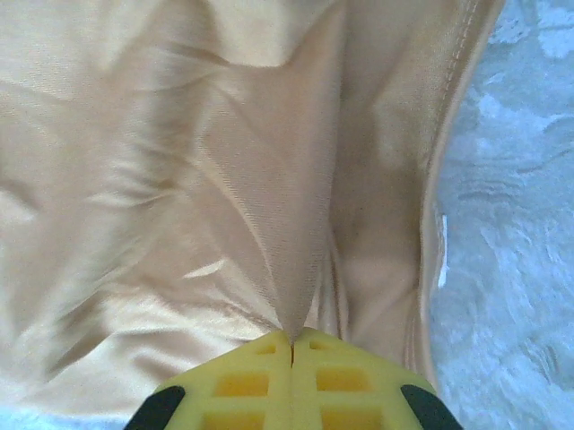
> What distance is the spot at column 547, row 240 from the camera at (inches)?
About 4.6 in.
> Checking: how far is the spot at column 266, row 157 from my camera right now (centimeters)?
11.8 cm or so.
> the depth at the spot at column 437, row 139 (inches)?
Roughly 4.4 in from the viewpoint.
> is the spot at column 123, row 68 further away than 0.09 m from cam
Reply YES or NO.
YES
